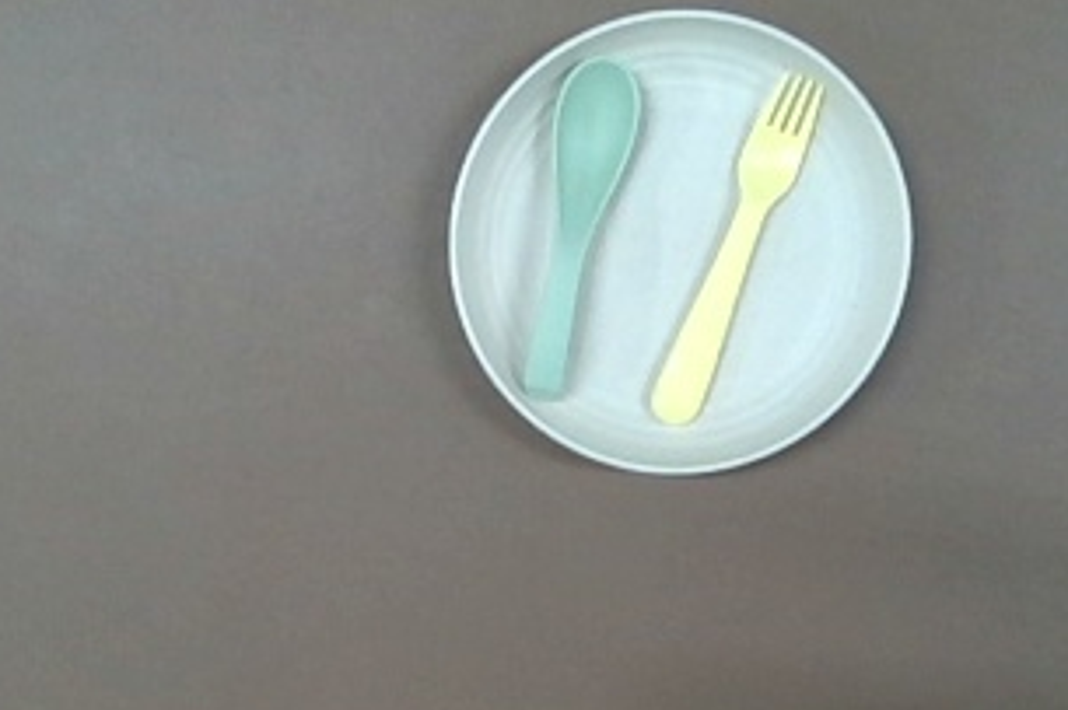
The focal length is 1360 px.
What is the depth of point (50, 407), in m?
0.63
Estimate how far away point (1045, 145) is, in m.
0.60
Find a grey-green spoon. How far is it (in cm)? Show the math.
Pixel: (600, 103)
Opposite edges: (558, 392), (605, 60)
Size in the image = sqrt((605 - 558)**2 + (392 - 60)**2) = 335 px
Real size ~ 14.6 cm
Distance = focal length * real size / size in the image = 1360 * 14.6 / 335 = 59.3 cm
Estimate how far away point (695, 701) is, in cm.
62.9
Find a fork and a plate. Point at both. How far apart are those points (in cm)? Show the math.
Fork: at (786, 124), depth ~ 59.4 cm
Plate: at (824, 288), depth ~ 60.6 cm
Gap in the image plane ~ 7.3 cm
Depth gap = 60.6 - 59.4 = 1.2 cm
Straight-line distance = sqrt(gap in the image plane**2 + depth gap**2) = sqrt(7.3**2 + 1.2**2) = 7.4 cm
